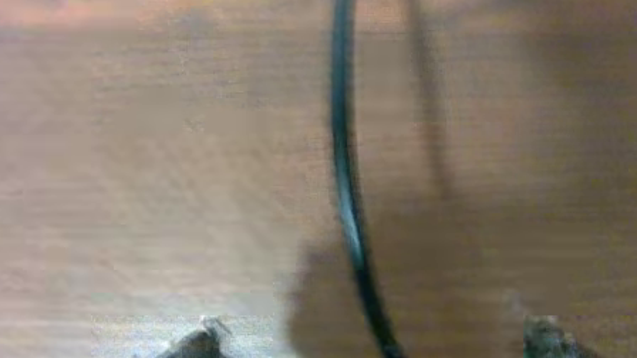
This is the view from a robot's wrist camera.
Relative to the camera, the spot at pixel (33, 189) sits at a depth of 14.6 centimetres.
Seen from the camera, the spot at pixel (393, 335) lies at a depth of 12.2 centimetres.
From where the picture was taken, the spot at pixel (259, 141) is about 13.9 centimetres away.
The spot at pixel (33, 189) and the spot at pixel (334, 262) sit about 9.4 centimetres from each other.
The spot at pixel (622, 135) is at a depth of 12.4 centimetres.
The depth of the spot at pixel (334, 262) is 12.9 centimetres.
